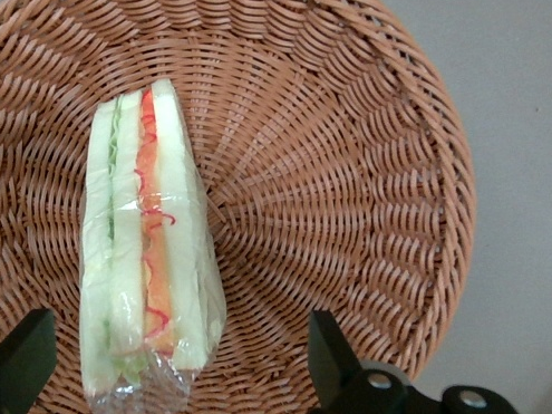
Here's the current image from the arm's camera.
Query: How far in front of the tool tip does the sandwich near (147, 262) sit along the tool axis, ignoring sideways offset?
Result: 0.5 in
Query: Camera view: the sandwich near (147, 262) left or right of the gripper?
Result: left
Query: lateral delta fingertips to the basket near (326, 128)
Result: right 3.0 in
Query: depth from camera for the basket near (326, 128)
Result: 9.9 in
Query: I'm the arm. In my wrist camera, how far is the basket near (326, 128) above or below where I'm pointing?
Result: up 2.6 in
